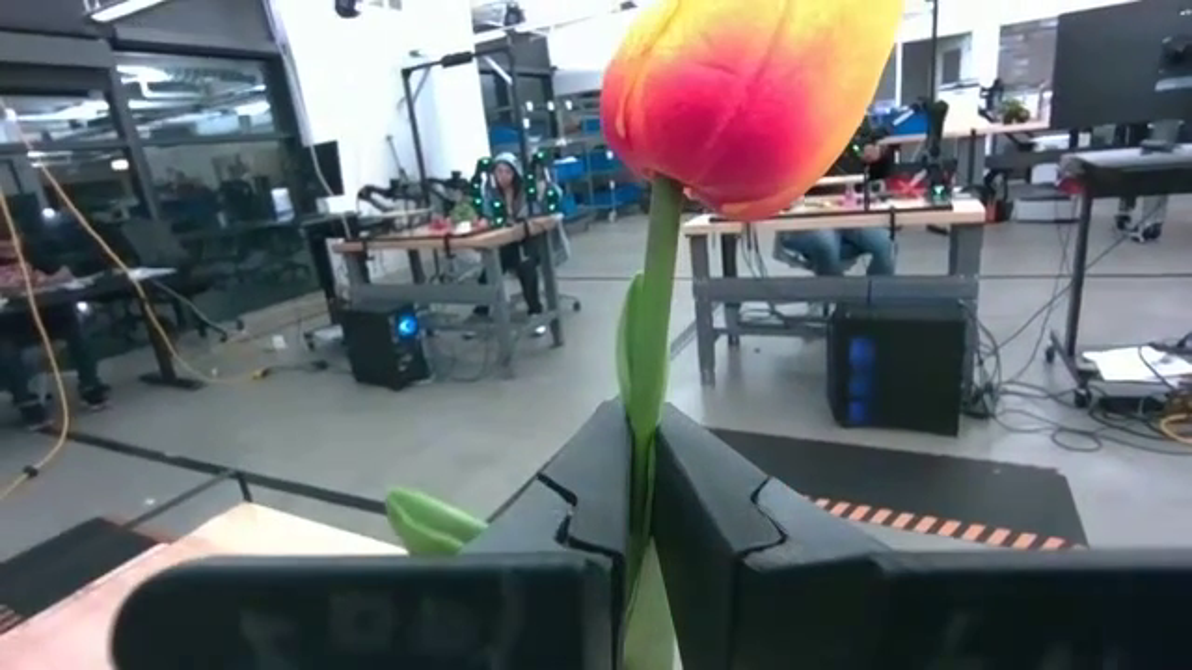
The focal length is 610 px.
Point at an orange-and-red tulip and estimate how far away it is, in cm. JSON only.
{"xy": [747, 84], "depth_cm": 8.3}
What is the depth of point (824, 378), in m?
2.867
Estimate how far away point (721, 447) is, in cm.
8.4
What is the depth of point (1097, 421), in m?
2.226
